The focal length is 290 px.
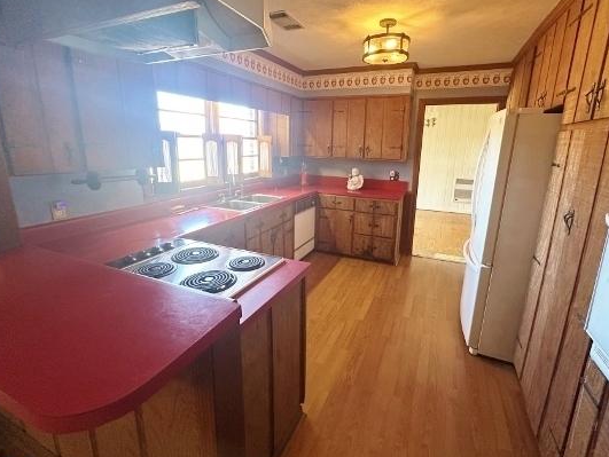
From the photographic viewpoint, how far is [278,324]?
1268 millimetres

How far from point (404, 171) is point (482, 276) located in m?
2.18

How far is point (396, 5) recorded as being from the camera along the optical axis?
187 cm

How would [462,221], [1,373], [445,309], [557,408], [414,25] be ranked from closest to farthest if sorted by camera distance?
[1,373]
[557,408]
[414,25]
[445,309]
[462,221]

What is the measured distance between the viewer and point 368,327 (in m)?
2.46

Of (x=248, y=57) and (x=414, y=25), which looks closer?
(x=414, y=25)

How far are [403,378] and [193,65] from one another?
2.85m

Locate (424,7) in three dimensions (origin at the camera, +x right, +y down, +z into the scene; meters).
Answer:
(0.85, -1.55, 1.88)

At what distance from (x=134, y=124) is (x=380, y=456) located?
7.54ft

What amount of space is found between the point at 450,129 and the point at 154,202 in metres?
5.90

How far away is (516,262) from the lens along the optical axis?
1870 millimetres

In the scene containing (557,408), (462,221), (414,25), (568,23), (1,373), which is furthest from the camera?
(462,221)

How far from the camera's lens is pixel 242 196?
10.4ft

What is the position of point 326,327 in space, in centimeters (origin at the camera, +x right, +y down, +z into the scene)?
(19, 81, 247)

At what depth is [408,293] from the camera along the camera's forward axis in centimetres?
299

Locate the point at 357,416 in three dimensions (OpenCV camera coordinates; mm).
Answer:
(307, 1059, 1698)

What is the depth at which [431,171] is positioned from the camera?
6248 millimetres

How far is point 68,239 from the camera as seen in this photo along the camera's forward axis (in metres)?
1.75

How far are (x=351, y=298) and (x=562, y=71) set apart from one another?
7.72ft

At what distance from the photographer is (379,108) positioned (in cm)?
357

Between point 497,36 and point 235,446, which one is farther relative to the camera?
point 497,36

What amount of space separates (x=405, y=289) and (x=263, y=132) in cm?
250

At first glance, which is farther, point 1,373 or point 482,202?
point 482,202
